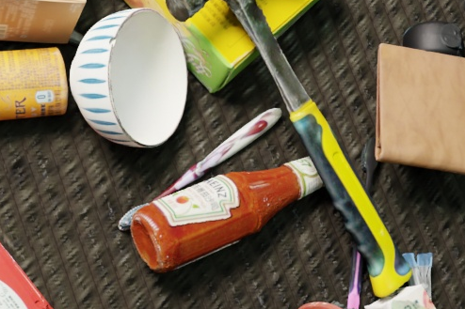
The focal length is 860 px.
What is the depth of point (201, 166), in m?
0.760
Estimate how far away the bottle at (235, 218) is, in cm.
74.9
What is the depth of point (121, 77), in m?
0.701
